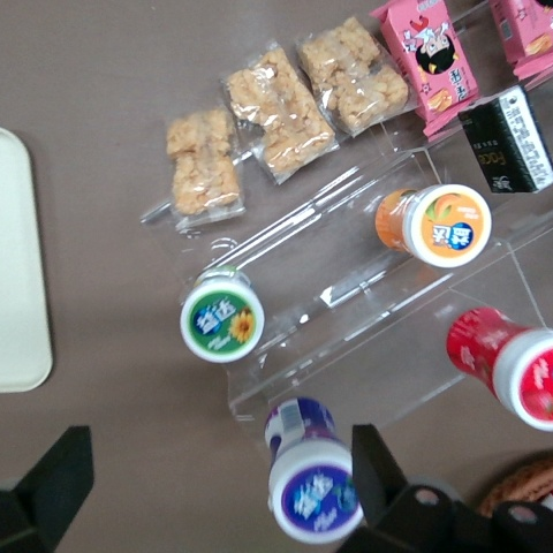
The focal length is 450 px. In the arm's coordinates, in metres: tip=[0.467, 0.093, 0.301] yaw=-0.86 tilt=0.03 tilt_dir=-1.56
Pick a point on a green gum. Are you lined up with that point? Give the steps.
Green gum: at (221, 323)
Going straight down, the gripper lands at: (236, 327)
Offset right in the image ~ -0.009 m
Offset up in the image ~ 0.003 m
Image right, in the arm's axes = (cos(yaw), sin(yaw)) = (cos(-0.86), sin(-0.86)) = (0.652, -0.758)
Image up, in the arm's axes = (-sin(yaw), cos(yaw)) = (0.758, 0.652)
Move = offset right * image right + offset up * image up = -0.009 * (0.652, -0.758) + 0.003 * (0.758, 0.652) = (-0.004, 0.009) m
Goal = tip + move = (0.467, 0.093) + (-0.004, 0.009) = (0.463, 0.102) m
Distance to move = sqrt((-0.004)**2 + 0.009**2) = 0.010 m
Lined up (within 0.02 m)? 0.010 < 0.02, so yes
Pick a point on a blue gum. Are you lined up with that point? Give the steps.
Blue gum: at (312, 484)
Going straight down, the gripper lands at: (236, 327)
Offset right in the image ~ 0.042 m
Offset up in the image ~ -0.076 m
Image right, in the arm's axes = (cos(yaw), sin(yaw)) = (cos(-0.86), sin(-0.86)) = (0.652, -0.758)
Image up, in the arm's axes = (-sin(yaw), cos(yaw)) = (0.758, 0.652)
Move = offset right * image right + offset up * image up = 0.042 * (0.652, -0.758) + (-0.076) * (0.758, 0.652) = (-0.030, -0.081) m
Goal = tip + move = (0.467, 0.093) + (-0.030, -0.081) = (0.437, 0.012) m
Distance to move = sqrt((-0.030)**2 + (-0.081)**2) = 0.086 m
Lined up (within 0.02 m)? 0.086 >= 0.02, so no
